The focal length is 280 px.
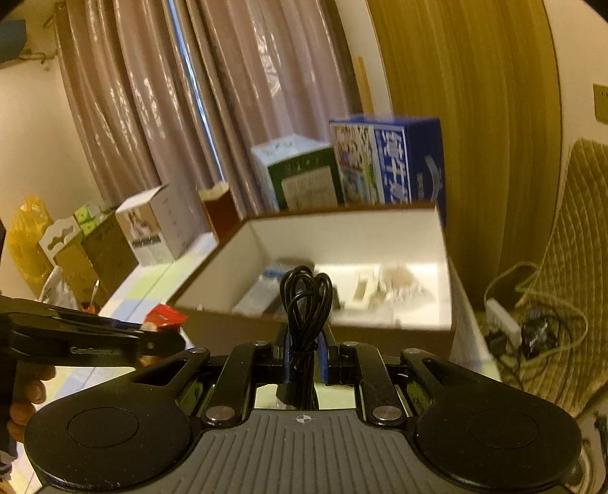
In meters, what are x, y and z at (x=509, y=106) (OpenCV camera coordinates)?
(0.496, -0.377, 0.469)

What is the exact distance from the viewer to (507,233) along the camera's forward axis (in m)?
0.66

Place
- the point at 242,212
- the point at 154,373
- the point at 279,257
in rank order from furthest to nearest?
the point at 242,212 > the point at 279,257 > the point at 154,373

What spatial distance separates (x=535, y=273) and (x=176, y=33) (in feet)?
6.22

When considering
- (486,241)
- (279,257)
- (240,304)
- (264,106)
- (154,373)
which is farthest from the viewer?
(264,106)

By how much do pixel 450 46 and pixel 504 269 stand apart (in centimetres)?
64.6

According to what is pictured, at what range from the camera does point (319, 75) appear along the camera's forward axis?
3.902 feet

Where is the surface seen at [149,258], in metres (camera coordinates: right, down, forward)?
(-0.426, -0.013, 0.709)

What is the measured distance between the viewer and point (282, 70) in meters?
1.16

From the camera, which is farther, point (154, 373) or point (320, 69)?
point (320, 69)

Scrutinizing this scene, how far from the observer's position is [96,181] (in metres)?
1.60

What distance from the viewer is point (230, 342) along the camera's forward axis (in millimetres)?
334

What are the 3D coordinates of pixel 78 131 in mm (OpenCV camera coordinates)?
(-1596, -936, 1383)

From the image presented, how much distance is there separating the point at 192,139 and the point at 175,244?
0.98 m

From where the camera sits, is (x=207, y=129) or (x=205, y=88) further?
(x=207, y=129)

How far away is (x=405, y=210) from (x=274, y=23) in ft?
4.18

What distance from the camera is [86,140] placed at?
1427 millimetres

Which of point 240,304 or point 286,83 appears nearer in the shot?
point 240,304

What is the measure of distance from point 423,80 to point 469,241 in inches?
17.11

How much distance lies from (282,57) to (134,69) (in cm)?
88.7

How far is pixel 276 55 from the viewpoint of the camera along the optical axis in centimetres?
110.8

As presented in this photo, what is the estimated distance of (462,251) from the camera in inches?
27.50

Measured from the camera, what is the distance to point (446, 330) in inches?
8.35
